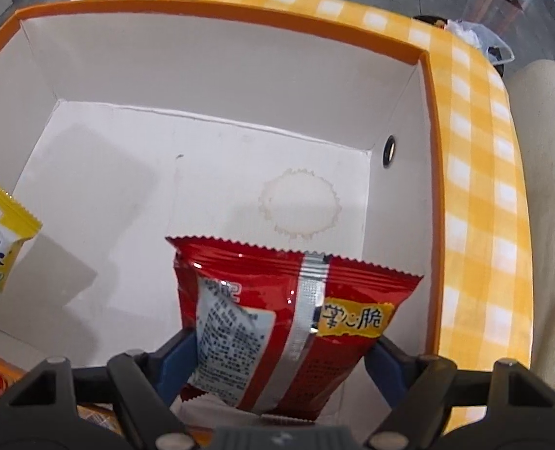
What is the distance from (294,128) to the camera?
269mm

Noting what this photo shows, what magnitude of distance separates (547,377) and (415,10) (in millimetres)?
1298

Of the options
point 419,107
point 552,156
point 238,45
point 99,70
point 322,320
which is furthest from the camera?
point 552,156

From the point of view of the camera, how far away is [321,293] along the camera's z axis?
0.108 meters

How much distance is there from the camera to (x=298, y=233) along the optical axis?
250 mm

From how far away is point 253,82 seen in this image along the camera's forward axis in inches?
9.12

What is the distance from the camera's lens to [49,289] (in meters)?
0.215

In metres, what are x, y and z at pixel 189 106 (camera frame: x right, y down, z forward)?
(-0.068, -0.092, 0.266)

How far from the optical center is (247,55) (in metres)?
0.211

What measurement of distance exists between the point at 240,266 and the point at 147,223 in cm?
15.6

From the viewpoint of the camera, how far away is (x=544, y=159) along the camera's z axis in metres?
0.428

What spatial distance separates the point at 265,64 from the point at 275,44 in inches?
0.72

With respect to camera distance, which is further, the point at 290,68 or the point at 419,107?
the point at 290,68

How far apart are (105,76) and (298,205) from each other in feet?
0.588

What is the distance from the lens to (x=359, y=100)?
8.96 inches

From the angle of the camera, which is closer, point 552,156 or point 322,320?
point 322,320

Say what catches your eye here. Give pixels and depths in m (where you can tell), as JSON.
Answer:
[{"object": "ring-shaped stain", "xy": [300, 207]}, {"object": "yellow-and-white checked cloth", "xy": [478, 198], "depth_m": 0.283}]

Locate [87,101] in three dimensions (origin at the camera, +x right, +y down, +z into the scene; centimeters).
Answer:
(-16.2, -10.8, 26.9)
